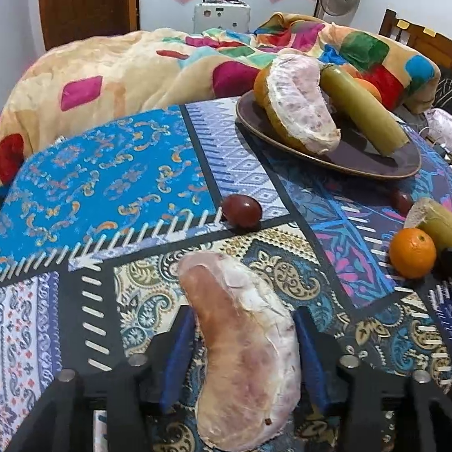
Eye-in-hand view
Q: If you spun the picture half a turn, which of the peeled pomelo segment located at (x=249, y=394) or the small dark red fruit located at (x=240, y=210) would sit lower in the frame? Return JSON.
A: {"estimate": "the small dark red fruit"}
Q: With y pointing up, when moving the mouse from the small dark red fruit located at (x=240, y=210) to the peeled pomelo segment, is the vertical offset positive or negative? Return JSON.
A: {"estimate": "negative"}
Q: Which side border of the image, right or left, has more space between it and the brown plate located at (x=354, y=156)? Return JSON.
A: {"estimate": "left"}
